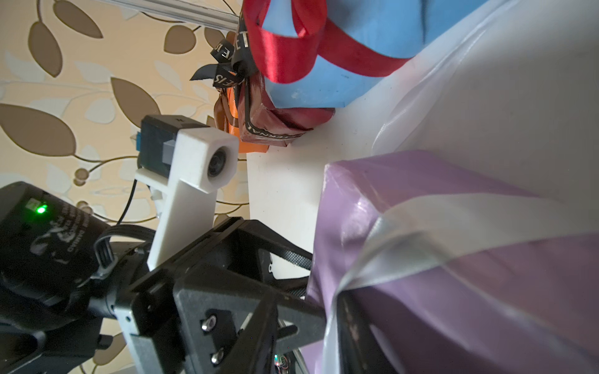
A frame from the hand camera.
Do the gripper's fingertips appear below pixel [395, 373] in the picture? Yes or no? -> No.
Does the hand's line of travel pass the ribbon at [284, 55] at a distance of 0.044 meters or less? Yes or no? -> No.
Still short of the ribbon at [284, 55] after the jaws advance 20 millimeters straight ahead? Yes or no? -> Yes.
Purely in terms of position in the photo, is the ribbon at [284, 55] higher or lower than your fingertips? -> Higher.
